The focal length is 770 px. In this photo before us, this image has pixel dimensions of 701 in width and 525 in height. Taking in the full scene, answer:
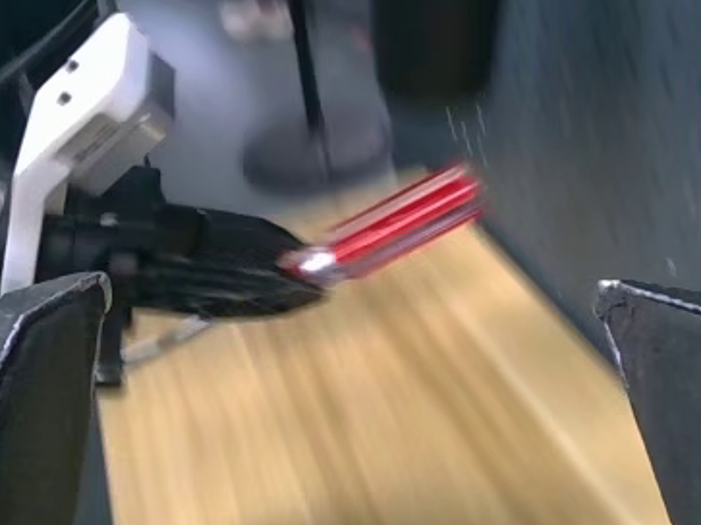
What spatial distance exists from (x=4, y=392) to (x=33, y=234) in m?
0.196

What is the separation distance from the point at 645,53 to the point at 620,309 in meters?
0.271

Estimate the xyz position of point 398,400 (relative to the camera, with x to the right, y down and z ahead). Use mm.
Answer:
(28, 80, 452)

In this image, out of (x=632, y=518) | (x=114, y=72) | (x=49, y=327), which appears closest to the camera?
(x=49, y=327)

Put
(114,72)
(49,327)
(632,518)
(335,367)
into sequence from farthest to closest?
(335,367)
(632,518)
(114,72)
(49,327)

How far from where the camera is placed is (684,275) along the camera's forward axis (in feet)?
1.199

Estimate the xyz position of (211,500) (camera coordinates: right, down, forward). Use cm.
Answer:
(-7.2, 12.4, 40.0)

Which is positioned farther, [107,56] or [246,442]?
[246,442]

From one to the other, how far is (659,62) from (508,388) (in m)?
0.204

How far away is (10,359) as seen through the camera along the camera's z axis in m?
0.071

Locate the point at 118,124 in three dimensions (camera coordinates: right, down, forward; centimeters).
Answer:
(-7.3, -4.4, 23.5)

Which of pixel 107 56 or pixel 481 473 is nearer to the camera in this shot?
pixel 107 56

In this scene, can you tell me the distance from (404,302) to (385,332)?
0.108 ft

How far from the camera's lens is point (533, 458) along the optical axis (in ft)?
1.354

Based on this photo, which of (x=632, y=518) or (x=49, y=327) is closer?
(x=49, y=327)

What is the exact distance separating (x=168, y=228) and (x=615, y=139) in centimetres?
23.2

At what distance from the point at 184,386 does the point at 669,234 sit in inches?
11.27

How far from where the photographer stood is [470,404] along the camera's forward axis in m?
0.446

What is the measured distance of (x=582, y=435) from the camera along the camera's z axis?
423 millimetres

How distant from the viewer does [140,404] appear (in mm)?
459

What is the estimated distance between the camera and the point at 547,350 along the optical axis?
477 mm

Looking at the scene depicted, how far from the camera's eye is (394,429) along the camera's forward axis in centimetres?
43.5

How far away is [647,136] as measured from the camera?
1.176 feet
